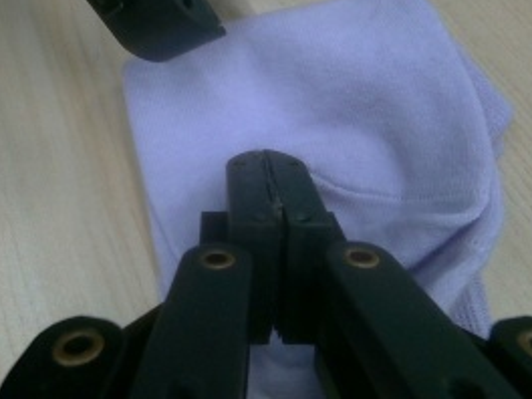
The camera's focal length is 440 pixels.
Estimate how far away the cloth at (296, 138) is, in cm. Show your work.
True size ~ 9.1 cm
Endpoints: (129, 117), (495, 165)
Apparent size = sqrt((495 - 129)**2 + (165 - 117)**2) = 369 px
Distance from the camera = focal length * true size / apparent size = 440 * 9.1 / 369 = 10.9 cm
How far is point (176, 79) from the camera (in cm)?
11.1
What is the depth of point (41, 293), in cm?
11.7
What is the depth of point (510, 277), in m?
0.109
